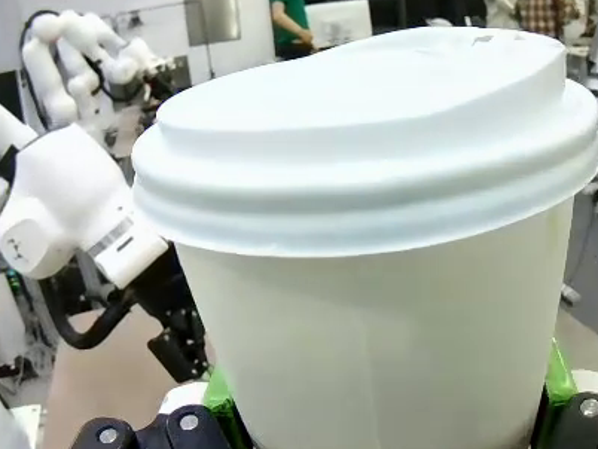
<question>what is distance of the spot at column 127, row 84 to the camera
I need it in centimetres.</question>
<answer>209.3 centimetres</answer>
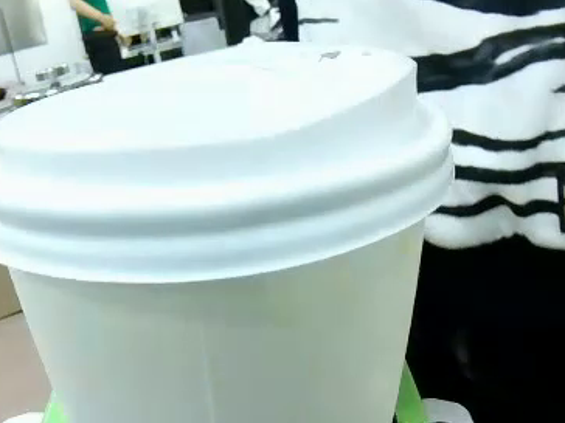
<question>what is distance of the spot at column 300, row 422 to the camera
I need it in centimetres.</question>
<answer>8.5 centimetres</answer>
